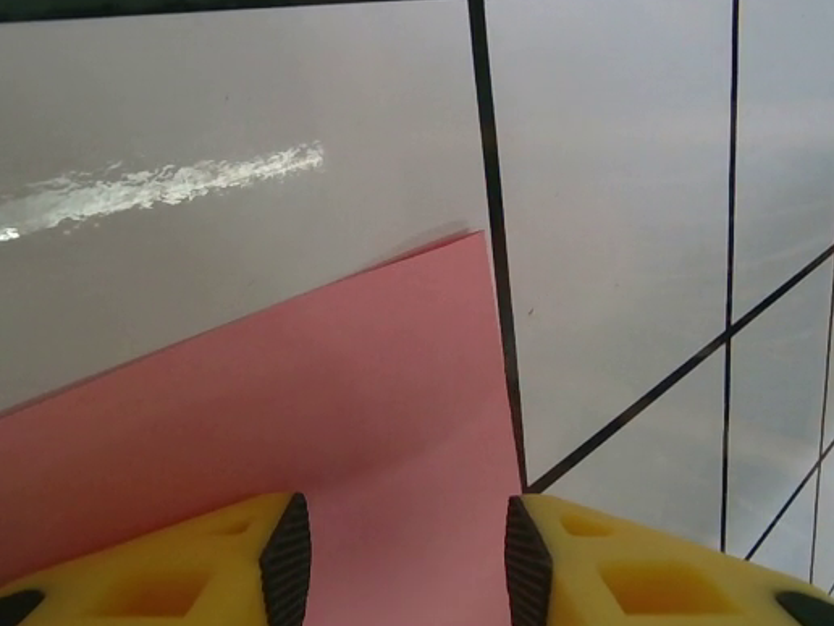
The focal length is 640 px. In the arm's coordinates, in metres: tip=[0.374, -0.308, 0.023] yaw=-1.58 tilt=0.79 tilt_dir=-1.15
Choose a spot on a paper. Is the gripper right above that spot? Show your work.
Paper: pixel (288, 416)
Where the gripper would land: (353, 492)
Offset right in the image ≈ -0.012 m
Offset up in the image ≈ 0.016 m
Image right, in the arm's axes = (cos(yaw), sin(yaw)) = (cos(-1.58), sin(-1.58)) = (-0.009, -1.000)
Image up, in the arm's axes = (-sin(yaw), cos(yaw)) = (1.000, -0.009)
Move = offset right × image right + offset up × image up = -0.012 × (-0.009, -1.000) + 0.016 × (1.000, -0.009) = (0.016, 0.012) m
New position = tip + move = (0.374, -0.308) + (0.016, 0.012) = (0.390, -0.296) m
Distance to move = √(0.016² + 0.012²) = 0.02000 m
Lined up (within 0.02 m)? 0.02000 ≥ 0.02, so no
